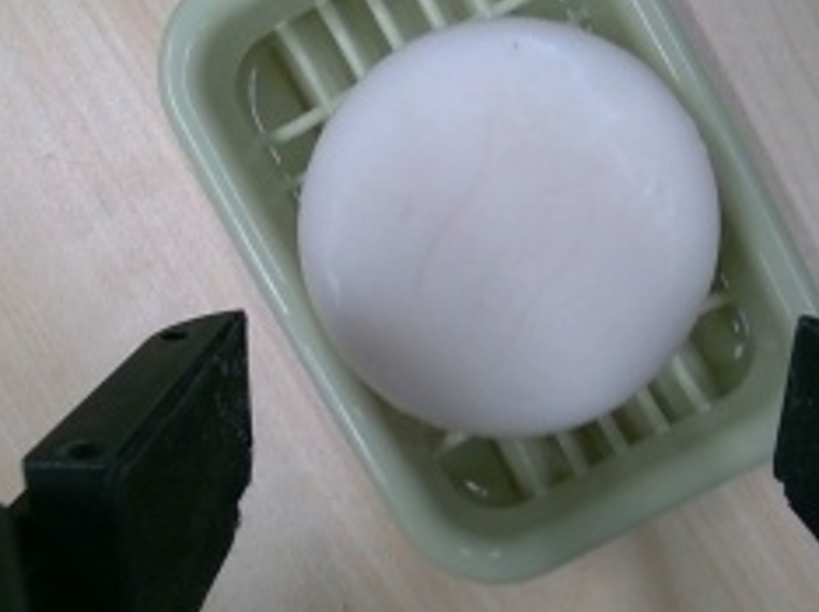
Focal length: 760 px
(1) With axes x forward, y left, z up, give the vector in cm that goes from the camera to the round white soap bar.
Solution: (11.1, -1.0, 1.1)
